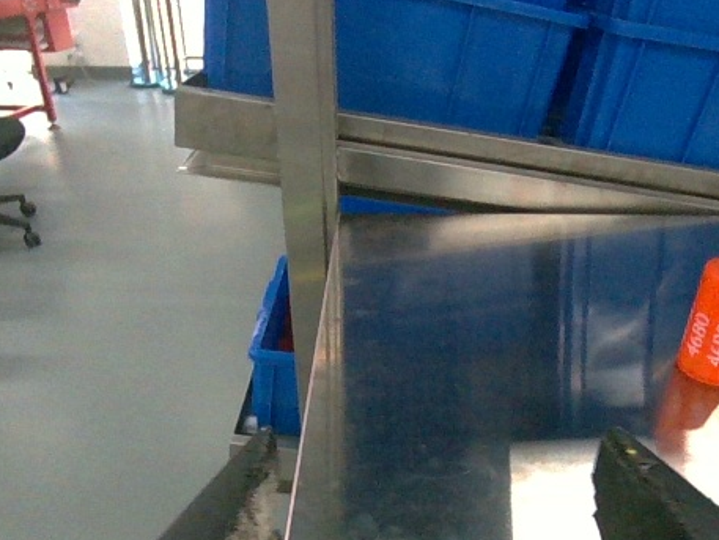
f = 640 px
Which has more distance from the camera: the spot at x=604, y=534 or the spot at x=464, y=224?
The spot at x=464, y=224.

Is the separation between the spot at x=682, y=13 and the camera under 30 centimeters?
No.

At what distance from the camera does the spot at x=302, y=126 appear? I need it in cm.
70.7 centimeters.

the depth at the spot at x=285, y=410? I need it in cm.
106.6 centimeters.

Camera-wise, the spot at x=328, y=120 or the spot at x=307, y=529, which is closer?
The spot at x=307, y=529.

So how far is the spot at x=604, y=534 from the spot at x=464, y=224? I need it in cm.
64.3 centimeters.

